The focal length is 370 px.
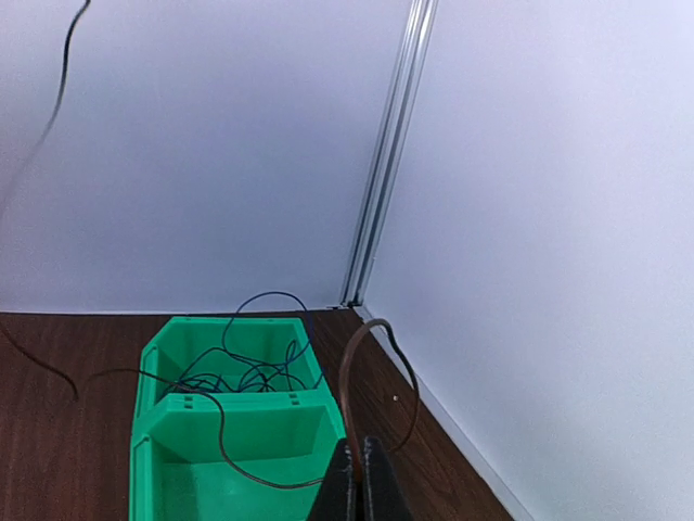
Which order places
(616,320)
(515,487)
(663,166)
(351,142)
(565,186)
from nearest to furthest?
(663,166) → (616,320) → (565,186) → (515,487) → (351,142)

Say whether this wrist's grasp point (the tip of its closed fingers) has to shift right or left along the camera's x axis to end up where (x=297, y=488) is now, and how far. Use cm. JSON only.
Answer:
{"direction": "left", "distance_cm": 5.1}

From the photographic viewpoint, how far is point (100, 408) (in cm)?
29.6

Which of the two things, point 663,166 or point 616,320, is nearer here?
point 663,166

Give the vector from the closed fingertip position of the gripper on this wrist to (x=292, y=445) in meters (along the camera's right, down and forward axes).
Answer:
(-0.057, 0.117, 0.214)

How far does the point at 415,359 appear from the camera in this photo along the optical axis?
0.512 meters

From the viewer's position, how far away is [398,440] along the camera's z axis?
0.368 m

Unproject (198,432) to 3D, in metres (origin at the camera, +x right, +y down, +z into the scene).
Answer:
(-0.126, 0.143, 0.262)

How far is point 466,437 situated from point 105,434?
1.329 ft

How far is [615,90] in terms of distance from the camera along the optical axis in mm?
248

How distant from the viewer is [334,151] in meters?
0.538

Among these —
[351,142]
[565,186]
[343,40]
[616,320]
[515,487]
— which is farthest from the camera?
[351,142]

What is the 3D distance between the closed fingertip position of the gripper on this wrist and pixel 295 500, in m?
0.247

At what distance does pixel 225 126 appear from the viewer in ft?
1.481

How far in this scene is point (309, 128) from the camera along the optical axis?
504mm

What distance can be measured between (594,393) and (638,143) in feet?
0.728

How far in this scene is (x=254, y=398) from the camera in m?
0.282

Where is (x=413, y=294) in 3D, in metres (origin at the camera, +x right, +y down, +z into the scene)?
(0.088, 0.052, 0.523)

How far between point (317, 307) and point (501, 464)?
414 mm

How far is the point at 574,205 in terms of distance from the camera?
0.299 m

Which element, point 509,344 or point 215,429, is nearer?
point 215,429

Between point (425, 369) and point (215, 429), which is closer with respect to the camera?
point (215, 429)

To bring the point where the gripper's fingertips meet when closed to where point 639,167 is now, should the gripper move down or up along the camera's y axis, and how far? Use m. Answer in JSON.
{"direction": "up", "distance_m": 0.130}

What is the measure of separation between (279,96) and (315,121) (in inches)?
2.57

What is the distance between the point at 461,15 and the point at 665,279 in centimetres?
41.4

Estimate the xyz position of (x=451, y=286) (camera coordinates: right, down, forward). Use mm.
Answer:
(125, 35, 453)

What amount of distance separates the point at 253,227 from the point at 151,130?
0.208 metres
